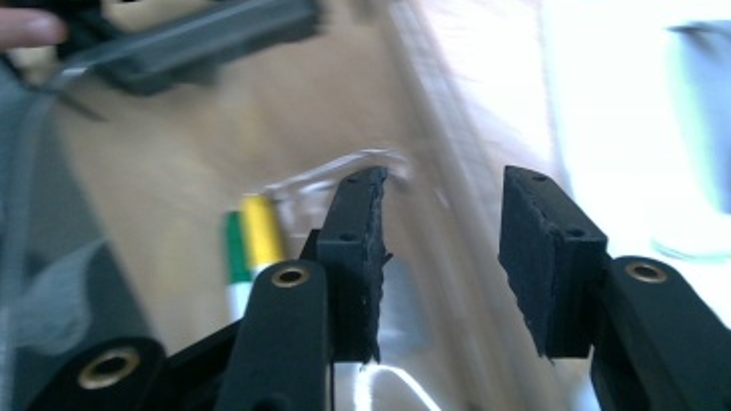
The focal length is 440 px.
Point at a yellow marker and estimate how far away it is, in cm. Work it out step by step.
Pixel: (262, 232)
Edge pixels: (245, 237), (278, 231)
Apparent span = √((278 - 245)² + (237 - 231)²) = 34 px
True span ≈ 2.0 cm
Depth = focal length · true span / apparent span = 440 · 2.0 / 34 = 25.9 cm
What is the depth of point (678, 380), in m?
0.048
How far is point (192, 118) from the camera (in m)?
0.321
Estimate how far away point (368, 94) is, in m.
0.303
